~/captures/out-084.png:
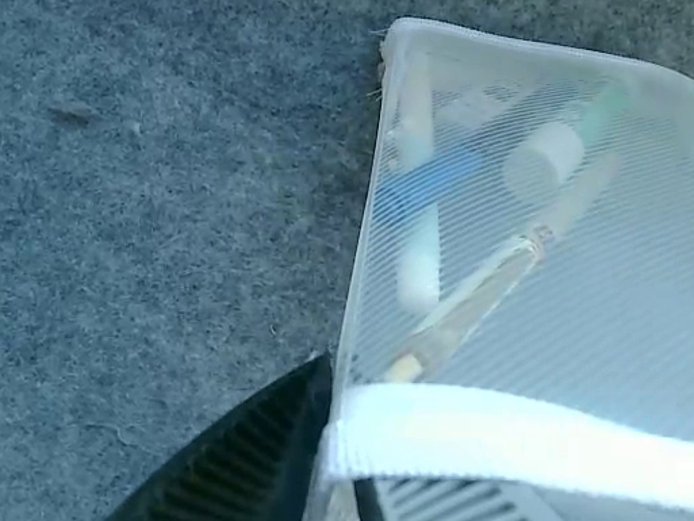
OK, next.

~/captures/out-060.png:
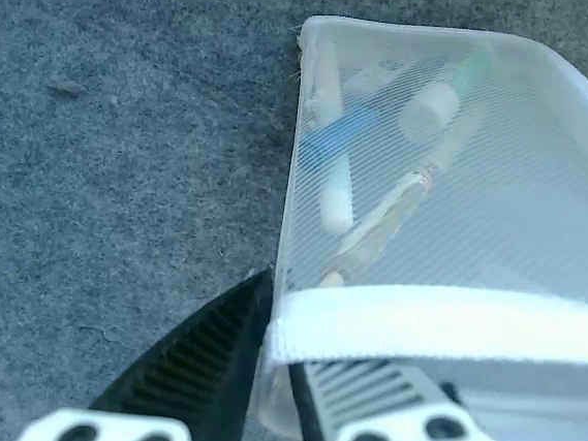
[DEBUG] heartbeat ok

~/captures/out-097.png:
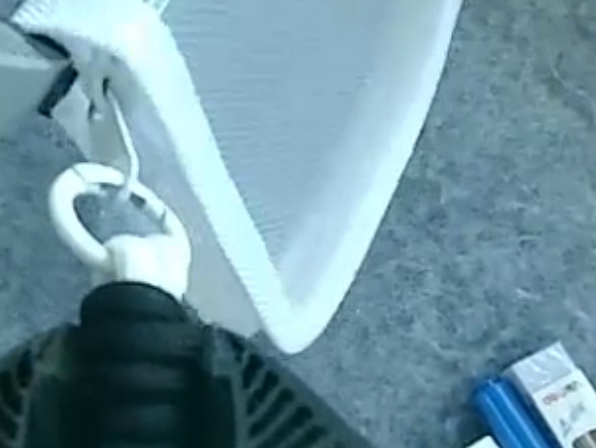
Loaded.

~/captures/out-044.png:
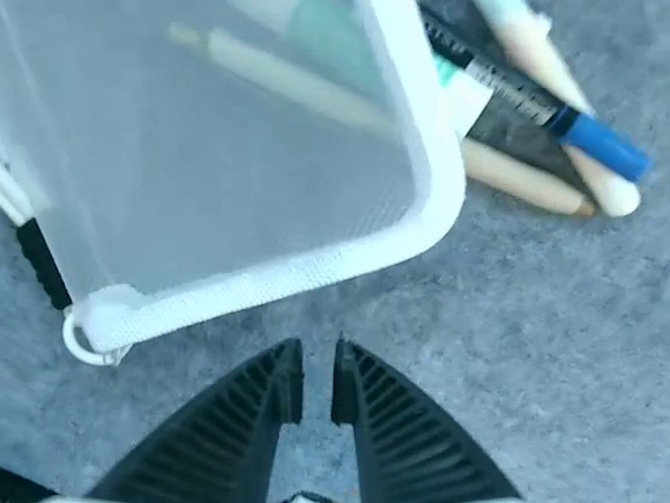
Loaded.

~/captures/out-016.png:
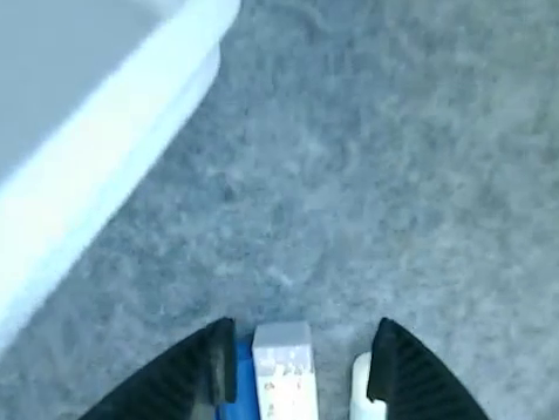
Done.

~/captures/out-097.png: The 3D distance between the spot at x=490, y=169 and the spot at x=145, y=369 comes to 195 millimetres.
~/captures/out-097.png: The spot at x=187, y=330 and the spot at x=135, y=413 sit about 13 millimetres from each other.
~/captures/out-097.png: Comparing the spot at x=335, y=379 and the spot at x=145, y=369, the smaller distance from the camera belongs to the spot at x=145, y=369.
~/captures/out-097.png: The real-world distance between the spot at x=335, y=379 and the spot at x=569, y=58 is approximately 139 millimetres.
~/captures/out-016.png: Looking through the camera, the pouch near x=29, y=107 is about 137 millimetres away.
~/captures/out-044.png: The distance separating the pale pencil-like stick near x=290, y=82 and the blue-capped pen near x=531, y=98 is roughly 74 millimetres.
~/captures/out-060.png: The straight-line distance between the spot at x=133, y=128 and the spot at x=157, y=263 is 78 millimetres.
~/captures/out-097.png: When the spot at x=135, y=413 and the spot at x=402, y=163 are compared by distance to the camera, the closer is the spot at x=135, y=413.
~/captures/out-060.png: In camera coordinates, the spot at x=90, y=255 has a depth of 266 millimetres.
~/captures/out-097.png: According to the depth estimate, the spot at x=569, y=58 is 313 millimetres from the camera.
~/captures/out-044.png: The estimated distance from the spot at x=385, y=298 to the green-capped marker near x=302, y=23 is 93 millimetres.
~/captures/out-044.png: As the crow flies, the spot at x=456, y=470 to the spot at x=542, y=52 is 127 millimetres.
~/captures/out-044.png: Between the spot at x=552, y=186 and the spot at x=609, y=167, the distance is 17 millimetres.
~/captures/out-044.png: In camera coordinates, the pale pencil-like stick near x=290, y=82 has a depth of 167 millimetres.
